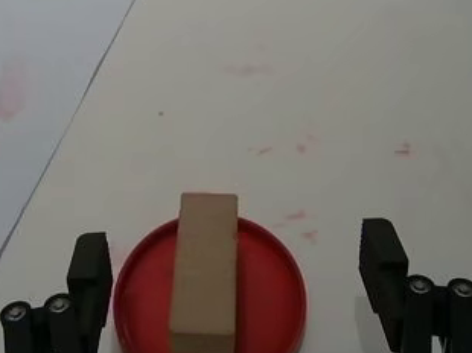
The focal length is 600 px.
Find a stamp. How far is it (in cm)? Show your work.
Position in the image: (207, 280)
Edges: (173, 281), (237, 282)
Apparent size = √((237 − 173)² + (282 − 281)²) = 64 px
Physical size ≈ 2.0 cm
Depth = focal length × physical size ÷ apparent size = 600 × 2.0 ÷ 64 = 18.8 cm
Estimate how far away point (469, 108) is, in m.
0.282
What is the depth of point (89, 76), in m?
0.290
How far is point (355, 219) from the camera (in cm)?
24.1
